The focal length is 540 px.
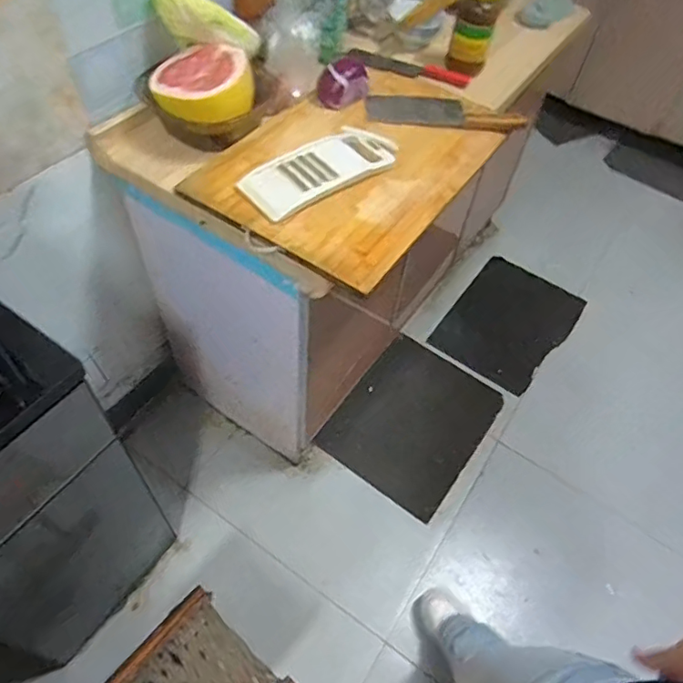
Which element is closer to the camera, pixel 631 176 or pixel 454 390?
pixel 454 390

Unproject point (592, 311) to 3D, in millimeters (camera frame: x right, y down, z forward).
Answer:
(922, -109, 1989)

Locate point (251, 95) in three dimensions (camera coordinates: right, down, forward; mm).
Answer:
(-148, -408, 895)

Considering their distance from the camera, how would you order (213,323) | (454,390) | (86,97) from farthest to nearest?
1. (454,390)
2. (213,323)
3. (86,97)

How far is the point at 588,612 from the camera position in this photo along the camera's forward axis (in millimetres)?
1247

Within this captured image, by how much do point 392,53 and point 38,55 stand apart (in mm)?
728

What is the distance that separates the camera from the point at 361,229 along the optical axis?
32.88 inches

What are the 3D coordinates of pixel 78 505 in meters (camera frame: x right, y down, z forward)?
(-0.565, 0.354, 1.164)

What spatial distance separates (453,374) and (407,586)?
0.60 metres

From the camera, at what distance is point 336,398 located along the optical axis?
147.3 centimetres

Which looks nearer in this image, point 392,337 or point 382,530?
point 382,530

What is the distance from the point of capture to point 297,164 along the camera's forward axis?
871 millimetres

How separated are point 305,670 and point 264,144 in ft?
3.54

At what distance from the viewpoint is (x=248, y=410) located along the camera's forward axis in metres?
1.32

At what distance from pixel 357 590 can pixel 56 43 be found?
47.32 inches

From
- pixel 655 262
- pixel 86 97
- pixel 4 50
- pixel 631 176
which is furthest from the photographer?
pixel 631 176

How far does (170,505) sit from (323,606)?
1.393 ft

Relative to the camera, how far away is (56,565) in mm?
1095

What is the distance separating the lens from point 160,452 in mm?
1335

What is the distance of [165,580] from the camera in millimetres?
1210

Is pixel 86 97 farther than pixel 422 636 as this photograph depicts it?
No

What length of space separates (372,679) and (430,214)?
0.97 metres

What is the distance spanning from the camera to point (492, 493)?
1.38 metres
